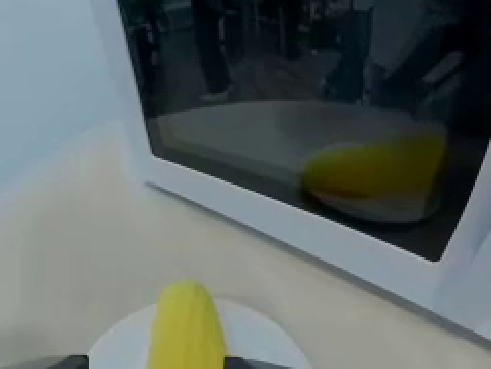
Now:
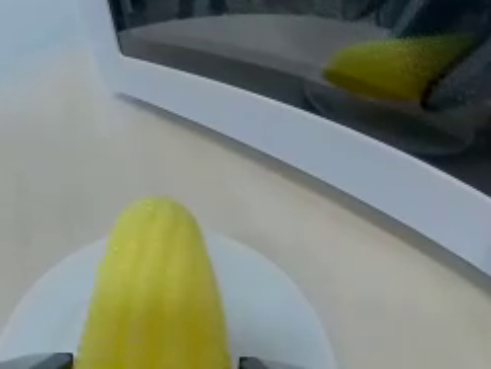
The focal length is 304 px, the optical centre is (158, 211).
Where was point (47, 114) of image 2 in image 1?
[88, 199]
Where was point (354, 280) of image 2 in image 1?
[338, 329]
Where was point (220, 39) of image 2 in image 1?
[232, 150]
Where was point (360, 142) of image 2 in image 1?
[335, 228]
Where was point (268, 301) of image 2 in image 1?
[273, 346]
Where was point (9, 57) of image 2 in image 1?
[34, 132]
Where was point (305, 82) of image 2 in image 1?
[294, 187]
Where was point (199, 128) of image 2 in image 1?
[216, 214]
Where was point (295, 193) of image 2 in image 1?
[292, 265]
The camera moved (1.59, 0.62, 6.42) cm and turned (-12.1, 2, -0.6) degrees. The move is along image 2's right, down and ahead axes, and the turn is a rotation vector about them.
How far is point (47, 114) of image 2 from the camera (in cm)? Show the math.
Match in image 1: (88, 199)
Lens distortion: too large to triangulate
Depth ≈ 31.2 cm
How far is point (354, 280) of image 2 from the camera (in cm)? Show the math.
Match in image 1: (338, 329)
Lens distortion: too large to triangulate
Depth ≈ 14.3 cm
